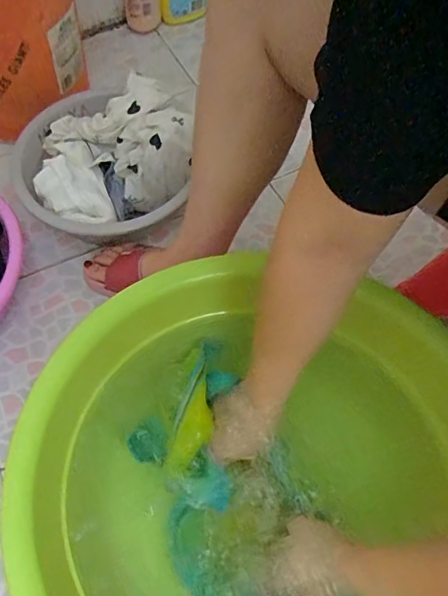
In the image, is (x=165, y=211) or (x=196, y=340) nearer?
(x=196, y=340)

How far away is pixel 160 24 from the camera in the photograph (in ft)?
3.489

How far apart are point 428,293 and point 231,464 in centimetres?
30.7

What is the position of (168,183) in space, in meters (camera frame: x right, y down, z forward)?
(-0.095, -0.180, 0.739)

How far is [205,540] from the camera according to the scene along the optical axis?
451mm

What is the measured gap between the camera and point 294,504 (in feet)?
1.528

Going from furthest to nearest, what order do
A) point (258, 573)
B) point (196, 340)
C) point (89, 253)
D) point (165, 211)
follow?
point (89, 253)
point (165, 211)
point (196, 340)
point (258, 573)

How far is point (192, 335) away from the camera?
577 millimetres

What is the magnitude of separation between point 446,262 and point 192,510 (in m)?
0.411

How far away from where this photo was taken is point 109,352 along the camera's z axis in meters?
0.498

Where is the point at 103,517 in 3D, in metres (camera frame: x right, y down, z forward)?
(-0.136, 0.247, 0.474)

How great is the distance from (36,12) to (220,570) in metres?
0.870

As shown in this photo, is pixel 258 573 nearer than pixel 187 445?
Yes

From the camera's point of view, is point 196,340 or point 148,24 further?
point 148,24

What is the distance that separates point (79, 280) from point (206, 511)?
44.5 centimetres

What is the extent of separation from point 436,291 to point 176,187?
0.407 metres

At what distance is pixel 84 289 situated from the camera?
2.431 ft

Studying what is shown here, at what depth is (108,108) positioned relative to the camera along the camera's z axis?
74.9cm

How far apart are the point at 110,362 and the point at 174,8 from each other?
894 millimetres

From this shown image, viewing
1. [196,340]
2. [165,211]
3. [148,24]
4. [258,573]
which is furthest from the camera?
[148,24]

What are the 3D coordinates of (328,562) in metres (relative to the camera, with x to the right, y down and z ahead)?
(0.099, 0.258, 0.437)

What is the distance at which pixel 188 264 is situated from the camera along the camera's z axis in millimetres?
529

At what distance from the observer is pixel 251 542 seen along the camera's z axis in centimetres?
45.1
